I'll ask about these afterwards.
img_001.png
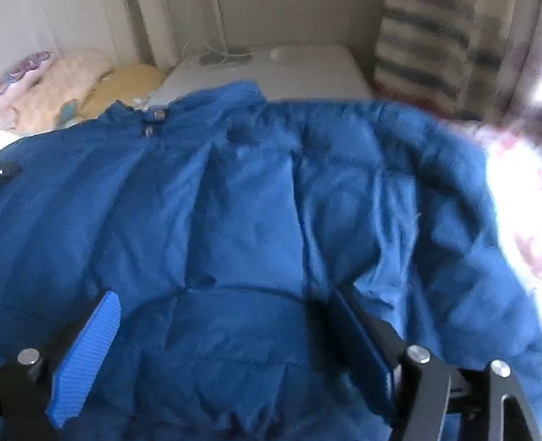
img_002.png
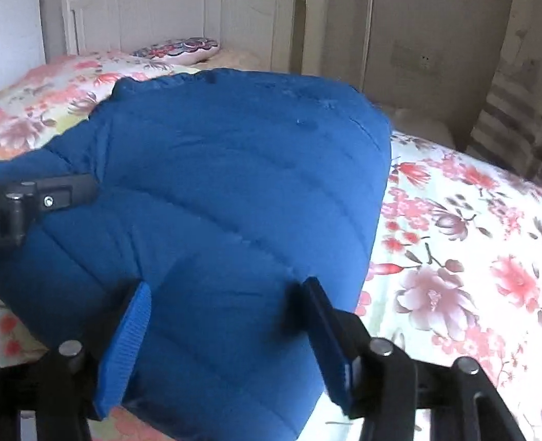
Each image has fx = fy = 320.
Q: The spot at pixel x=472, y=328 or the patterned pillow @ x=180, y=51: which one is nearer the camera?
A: The spot at pixel x=472, y=328 is nearer the lens.
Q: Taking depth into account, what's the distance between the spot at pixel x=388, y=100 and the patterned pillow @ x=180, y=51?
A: About 777 millimeters apart.
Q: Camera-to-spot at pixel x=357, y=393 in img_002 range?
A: 69 millimeters.
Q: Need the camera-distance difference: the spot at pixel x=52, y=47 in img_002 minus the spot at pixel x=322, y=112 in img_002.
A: 1342 millimeters.
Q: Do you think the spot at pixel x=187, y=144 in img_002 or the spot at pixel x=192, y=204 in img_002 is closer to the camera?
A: Looks like the spot at pixel x=192, y=204 in img_002.
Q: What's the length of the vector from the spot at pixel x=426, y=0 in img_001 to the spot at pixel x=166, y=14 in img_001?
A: 727 millimeters
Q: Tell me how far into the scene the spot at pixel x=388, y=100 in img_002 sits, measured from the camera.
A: It's 1097 millimeters away.
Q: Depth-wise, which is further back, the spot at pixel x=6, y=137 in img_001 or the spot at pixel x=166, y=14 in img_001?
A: I think the spot at pixel x=166, y=14 in img_001.
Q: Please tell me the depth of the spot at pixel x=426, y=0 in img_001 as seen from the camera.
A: The camera is 488 millimeters from the spot at pixel x=426, y=0 in img_001.
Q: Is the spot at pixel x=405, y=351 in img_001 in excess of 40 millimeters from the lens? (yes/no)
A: yes
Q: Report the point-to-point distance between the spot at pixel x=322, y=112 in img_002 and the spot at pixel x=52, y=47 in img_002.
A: About 2317 millimeters apart.
